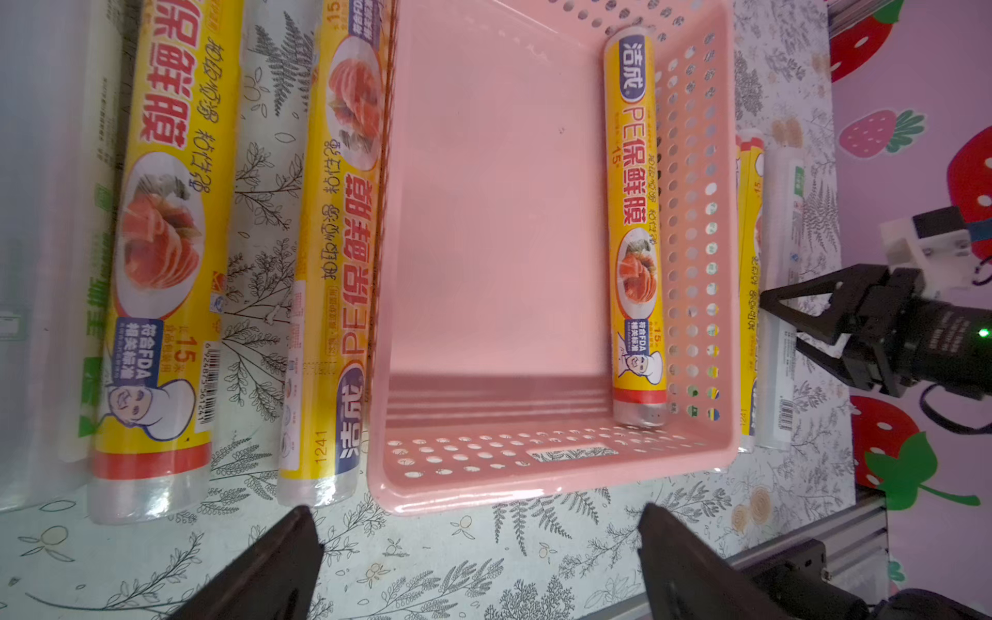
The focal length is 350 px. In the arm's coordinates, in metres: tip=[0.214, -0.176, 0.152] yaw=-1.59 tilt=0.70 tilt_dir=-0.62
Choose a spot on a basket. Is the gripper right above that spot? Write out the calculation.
Basket: pixel (491, 418)
Where the gripper would land: (399, 435)
Offset right in the image ≈ 0.070 m
Offset up in the image ≈ -0.002 m
Image right, in the arm's axes = (cos(yaw), sin(yaw)) = (cos(-1.59), sin(-1.59)) = (-0.019, -1.000)
Image up, in the arm's axes = (-sin(yaw), cos(yaw)) = (1.000, -0.019)
Move = offset right × image right + offset up × image up = 0.070 × (-0.019, -1.000) + (-0.002) × (1.000, -0.019) = (-0.003, -0.070) m
Goal = tip + move = (0.214, -0.176) + (-0.003, -0.070) = (0.211, -0.246) m
Length of the move = √((-0.003)² + (-0.070)²) = 0.070 m
Lined up (within 0.02 m)? 0.070 ≥ 0.02, so no
